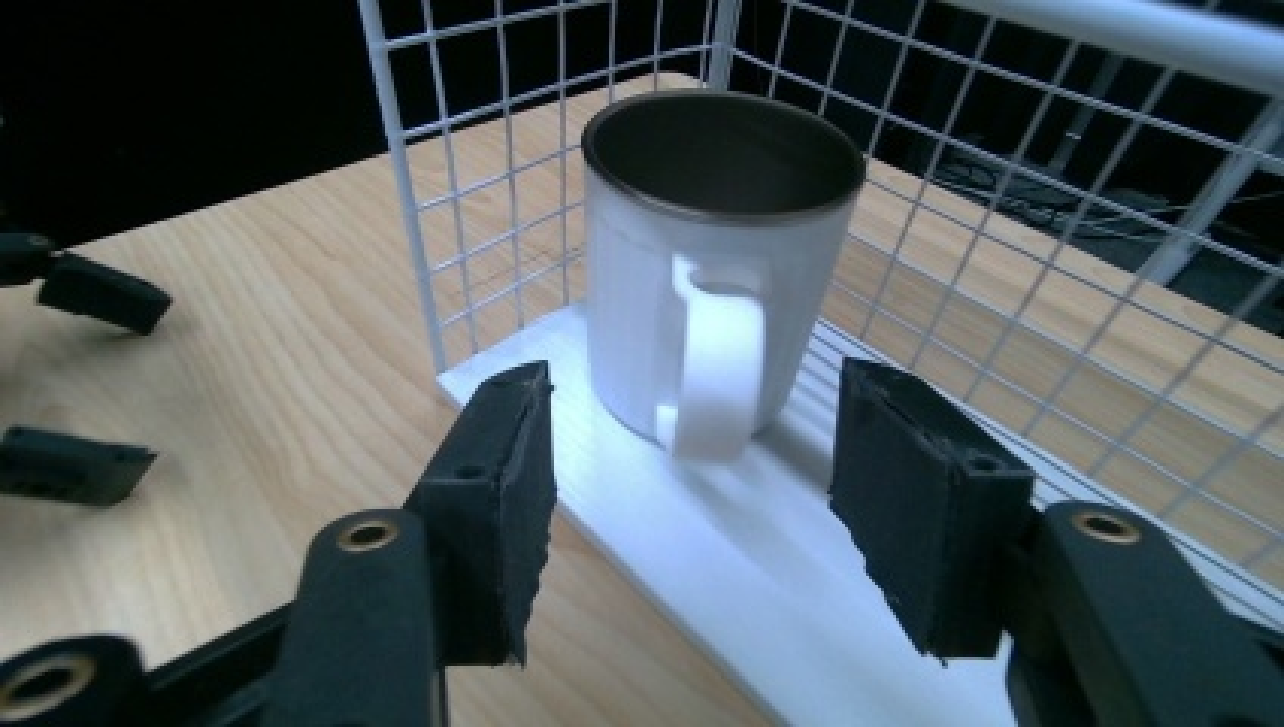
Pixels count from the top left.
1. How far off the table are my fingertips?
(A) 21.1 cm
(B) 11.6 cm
B
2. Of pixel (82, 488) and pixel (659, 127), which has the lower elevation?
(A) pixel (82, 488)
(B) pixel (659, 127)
A
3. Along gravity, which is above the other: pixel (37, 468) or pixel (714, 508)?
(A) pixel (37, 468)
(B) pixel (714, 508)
A
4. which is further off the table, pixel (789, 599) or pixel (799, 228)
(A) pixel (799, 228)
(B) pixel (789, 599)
A
